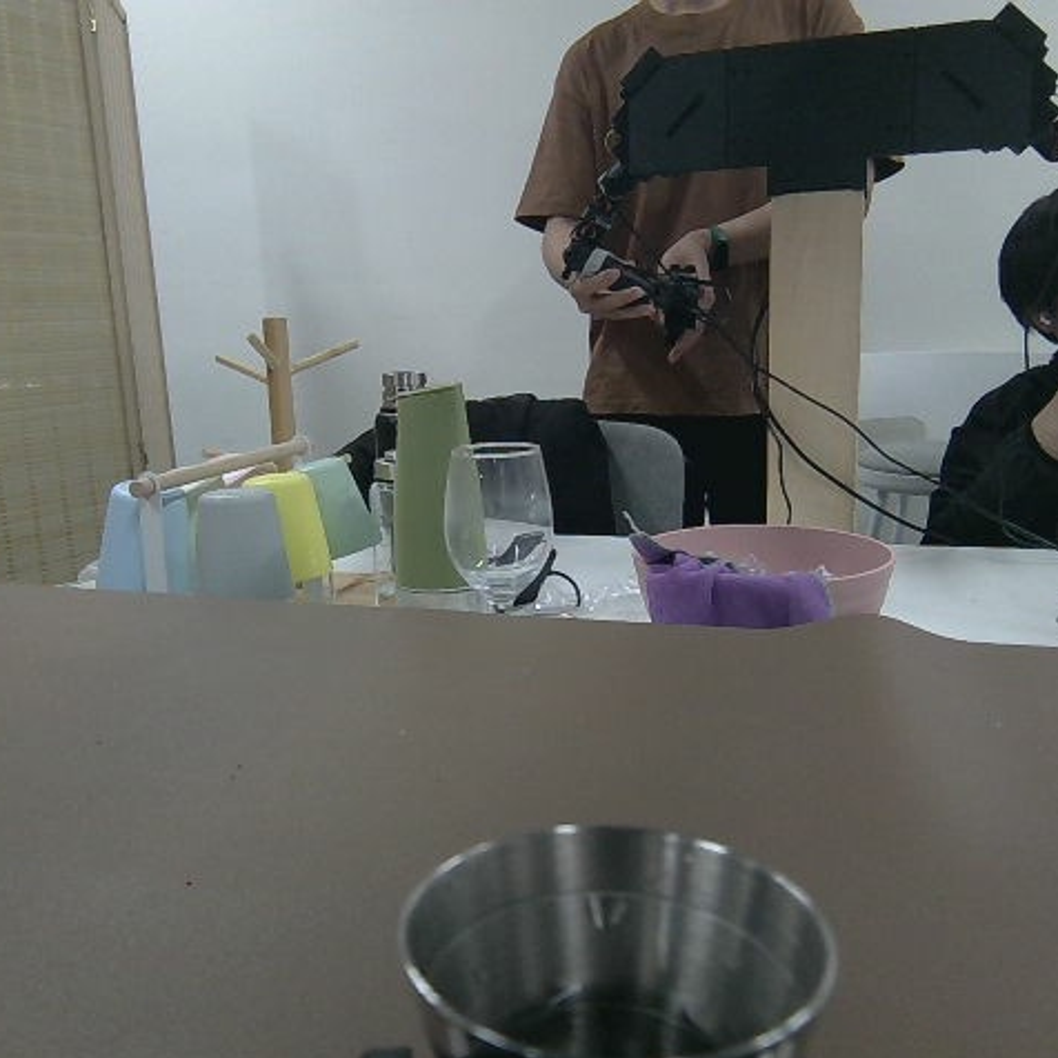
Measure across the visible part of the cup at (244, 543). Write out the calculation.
Actual span ~ 6.3 cm
Endpoints: (196, 543), (283, 543)
Apparent span = 283 - 196 = 87 px
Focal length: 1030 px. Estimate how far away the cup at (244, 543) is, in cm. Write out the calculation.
Depth = focal length * actual span / apparent span = 1030 * 6.3 / 87 = 74.6 cm
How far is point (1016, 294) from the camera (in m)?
1.304
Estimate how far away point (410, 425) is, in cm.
75.5
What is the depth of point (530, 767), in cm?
42.5
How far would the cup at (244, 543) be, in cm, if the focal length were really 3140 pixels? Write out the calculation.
Depth = focal length * actual span / apparent span = 3140 * 6.3 / 87 = 227.4 cm
